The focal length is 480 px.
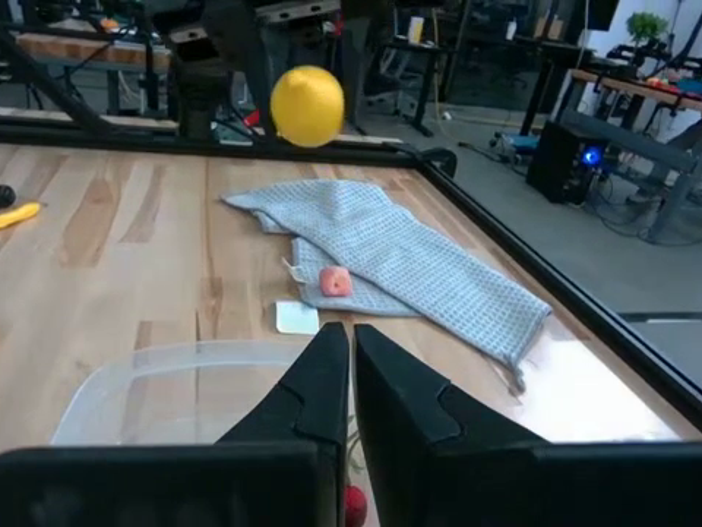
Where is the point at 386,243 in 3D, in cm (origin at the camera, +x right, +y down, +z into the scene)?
(3.9, -2.3, 54.7)

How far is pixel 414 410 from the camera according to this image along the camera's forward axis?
0.219 ft

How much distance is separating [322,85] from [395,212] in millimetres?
383

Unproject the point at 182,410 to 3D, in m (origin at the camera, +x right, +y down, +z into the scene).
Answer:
(-0.108, 0.094, 0.296)

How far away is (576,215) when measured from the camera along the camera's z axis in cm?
347.6

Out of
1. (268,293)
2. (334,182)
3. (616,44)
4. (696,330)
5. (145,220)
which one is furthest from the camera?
(616,44)

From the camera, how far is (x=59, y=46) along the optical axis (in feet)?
4.887

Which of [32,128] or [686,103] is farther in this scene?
[686,103]

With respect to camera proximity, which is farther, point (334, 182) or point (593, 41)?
point (593, 41)

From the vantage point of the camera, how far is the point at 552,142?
3658 millimetres

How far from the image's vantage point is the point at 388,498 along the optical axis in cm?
7.7

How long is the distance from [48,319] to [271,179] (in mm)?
390

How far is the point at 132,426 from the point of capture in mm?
278

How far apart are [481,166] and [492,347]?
394.1 centimetres

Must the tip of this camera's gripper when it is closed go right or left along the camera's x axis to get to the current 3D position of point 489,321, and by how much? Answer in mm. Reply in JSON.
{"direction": "right", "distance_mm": 123}

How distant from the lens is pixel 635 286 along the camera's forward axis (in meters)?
2.682

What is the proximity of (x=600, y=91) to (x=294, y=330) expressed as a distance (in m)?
4.150

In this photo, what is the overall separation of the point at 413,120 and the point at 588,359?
4775 millimetres

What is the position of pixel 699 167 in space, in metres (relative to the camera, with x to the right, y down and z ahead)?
(2.204, -0.608, 3.165)

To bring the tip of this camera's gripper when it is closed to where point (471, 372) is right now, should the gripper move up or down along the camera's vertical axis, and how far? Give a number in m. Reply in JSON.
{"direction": "down", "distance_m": 0.068}

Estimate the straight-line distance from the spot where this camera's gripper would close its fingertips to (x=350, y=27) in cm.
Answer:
20.6

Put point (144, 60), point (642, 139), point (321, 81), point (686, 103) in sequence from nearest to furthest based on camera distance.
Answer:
point (321, 81)
point (144, 60)
point (686, 103)
point (642, 139)

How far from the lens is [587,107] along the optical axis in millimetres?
3928

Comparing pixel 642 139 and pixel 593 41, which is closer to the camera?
pixel 642 139

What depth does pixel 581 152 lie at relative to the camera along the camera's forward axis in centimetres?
348.3

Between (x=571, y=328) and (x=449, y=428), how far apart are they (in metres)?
0.451

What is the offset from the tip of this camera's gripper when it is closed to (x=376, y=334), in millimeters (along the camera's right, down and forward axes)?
(3, -3, -11)
